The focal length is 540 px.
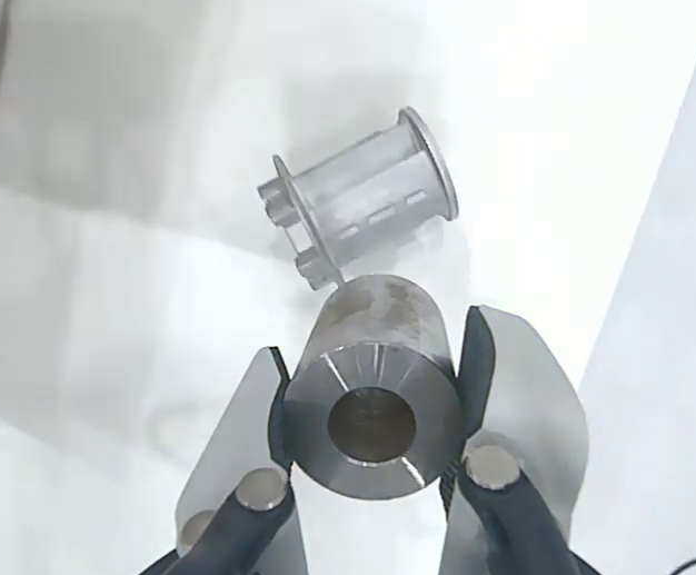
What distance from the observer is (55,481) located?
284mm

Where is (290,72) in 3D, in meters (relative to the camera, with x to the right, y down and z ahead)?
(-0.027, -0.089, 0.244)

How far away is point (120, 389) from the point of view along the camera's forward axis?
0.898ft

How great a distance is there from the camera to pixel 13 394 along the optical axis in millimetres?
282

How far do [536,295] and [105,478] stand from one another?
235 mm

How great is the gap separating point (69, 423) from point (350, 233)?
18.2cm

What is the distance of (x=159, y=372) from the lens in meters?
0.27

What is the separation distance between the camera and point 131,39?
0.830ft

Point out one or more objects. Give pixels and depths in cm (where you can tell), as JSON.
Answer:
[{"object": "short metal cylinder", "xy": [376, 407]}, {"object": "grey flanged spool", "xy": [365, 207], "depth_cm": 21.1}]

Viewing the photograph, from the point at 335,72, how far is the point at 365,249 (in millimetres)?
82

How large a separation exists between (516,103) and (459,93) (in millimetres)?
25

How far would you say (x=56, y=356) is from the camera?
0.906ft

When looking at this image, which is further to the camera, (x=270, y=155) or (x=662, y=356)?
(x=662, y=356)

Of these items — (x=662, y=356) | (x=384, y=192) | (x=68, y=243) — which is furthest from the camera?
(x=662, y=356)

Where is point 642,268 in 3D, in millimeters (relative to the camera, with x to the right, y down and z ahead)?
(406, -17, 732)

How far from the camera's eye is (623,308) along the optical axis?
0.74 meters

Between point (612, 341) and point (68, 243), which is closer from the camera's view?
point (68, 243)

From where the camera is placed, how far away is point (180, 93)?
9.96 inches
